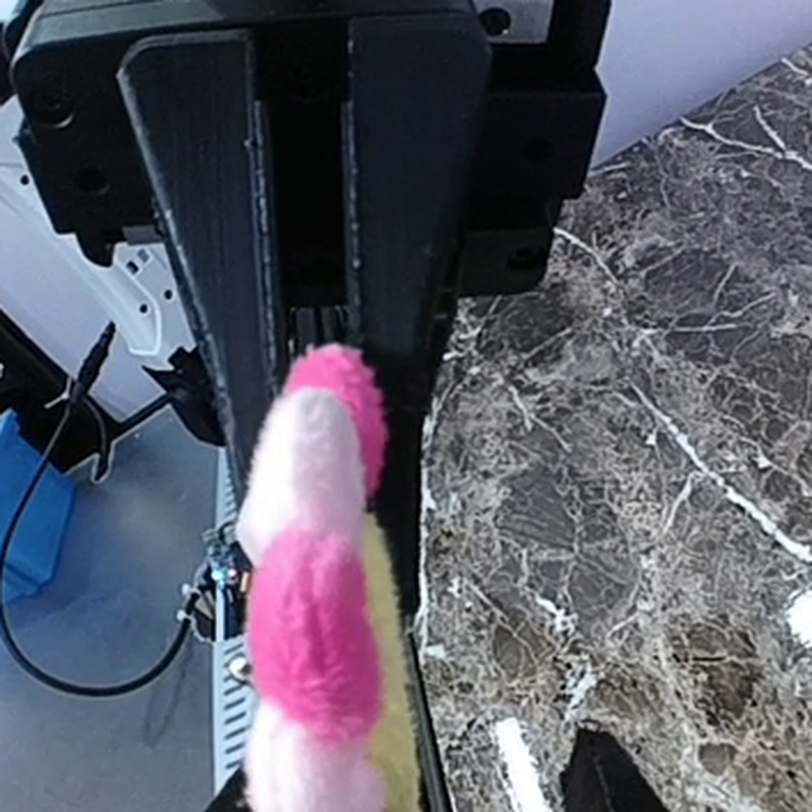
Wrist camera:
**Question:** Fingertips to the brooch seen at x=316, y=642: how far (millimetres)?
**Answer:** 51 millimetres.

